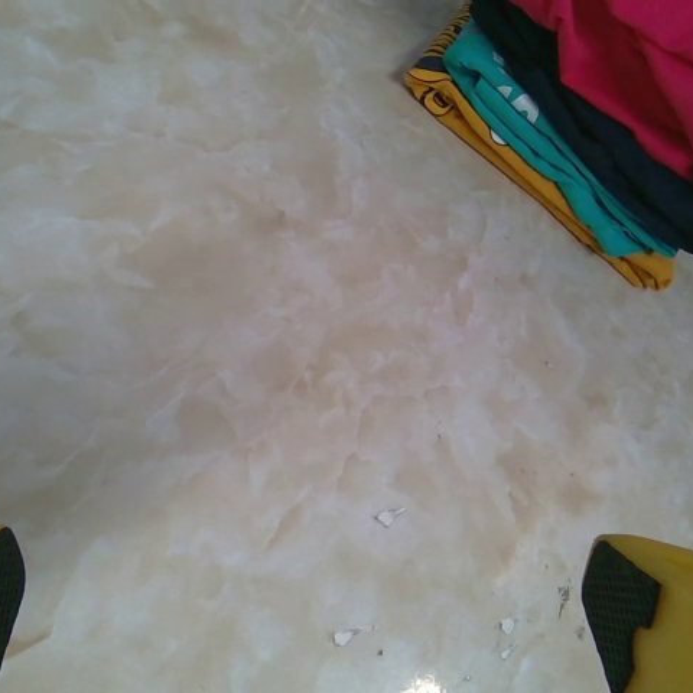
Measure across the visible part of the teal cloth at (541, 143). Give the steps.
Actual span ≈ 19.0 cm
Edge pixels: (453, 44), (637, 251)
Apparent span = sqrt((637 - 453)^2 + (251 - 44)^2) = 277 px
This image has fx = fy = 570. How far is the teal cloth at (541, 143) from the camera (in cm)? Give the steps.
Distance = focal length * actual span / apparent span = 570 * 19.0 / 277 = 39.1 cm
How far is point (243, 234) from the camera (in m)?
0.28
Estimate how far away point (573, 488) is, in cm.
29.8
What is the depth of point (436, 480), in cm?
26.3
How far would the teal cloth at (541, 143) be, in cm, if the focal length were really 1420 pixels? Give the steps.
Distance = focal length * actual span / apparent span = 1420 * 19.0 / 277 = 97.4 cm
